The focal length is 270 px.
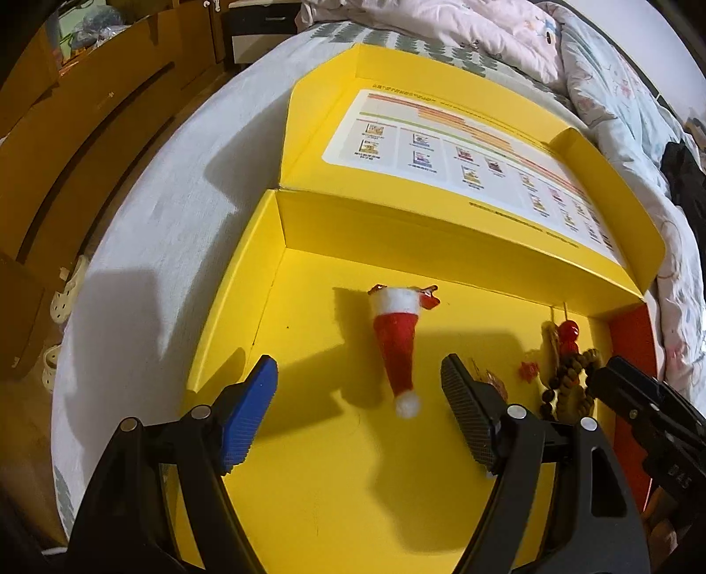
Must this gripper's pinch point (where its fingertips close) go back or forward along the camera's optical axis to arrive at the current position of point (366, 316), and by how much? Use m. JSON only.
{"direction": "forward", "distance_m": 0.033}

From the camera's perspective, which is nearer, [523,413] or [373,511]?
[523,413]

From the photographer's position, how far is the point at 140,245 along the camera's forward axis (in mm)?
160

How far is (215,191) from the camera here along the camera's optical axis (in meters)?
0.177

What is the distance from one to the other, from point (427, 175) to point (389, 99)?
145mm

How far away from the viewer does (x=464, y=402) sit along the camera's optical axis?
8.6 cm

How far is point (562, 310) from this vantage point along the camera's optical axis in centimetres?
18.2

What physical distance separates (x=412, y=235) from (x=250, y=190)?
0.117 metres

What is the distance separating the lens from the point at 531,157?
0.221 meters

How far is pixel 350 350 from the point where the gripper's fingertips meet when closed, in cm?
2.2

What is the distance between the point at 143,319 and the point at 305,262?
0.117 meters

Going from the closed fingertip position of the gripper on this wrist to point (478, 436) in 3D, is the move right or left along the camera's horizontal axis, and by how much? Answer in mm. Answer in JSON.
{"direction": "right", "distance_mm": 40}

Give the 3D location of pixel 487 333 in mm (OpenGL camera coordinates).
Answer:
(89, -30, -166)

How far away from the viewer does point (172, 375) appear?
12.6 cm

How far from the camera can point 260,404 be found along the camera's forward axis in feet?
0.296

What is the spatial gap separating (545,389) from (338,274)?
16.9 centimetres

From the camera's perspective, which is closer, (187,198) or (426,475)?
(426,475)

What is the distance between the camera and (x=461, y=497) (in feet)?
0.381

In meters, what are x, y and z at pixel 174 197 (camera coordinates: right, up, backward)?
(-0.147, 0.073, -0.177)

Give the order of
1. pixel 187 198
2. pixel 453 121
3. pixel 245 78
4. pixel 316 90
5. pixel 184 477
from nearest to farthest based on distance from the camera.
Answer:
pixel 184 477 → pixel 316 90 → pixel 187 198 → pixel 453 121 → pixel 245 78

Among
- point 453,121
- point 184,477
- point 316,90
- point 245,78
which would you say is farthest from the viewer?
point 245,78

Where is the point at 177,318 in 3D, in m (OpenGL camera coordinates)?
(-0.107, -0.018, -0.138)

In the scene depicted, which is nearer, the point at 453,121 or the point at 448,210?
the point at 448,210

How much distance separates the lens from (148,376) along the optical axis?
0.123 meters

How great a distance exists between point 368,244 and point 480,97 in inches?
10.97

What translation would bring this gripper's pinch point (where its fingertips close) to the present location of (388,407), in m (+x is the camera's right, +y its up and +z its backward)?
(0.019, -0.031, -0.009)

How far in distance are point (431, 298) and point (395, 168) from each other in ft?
0.270
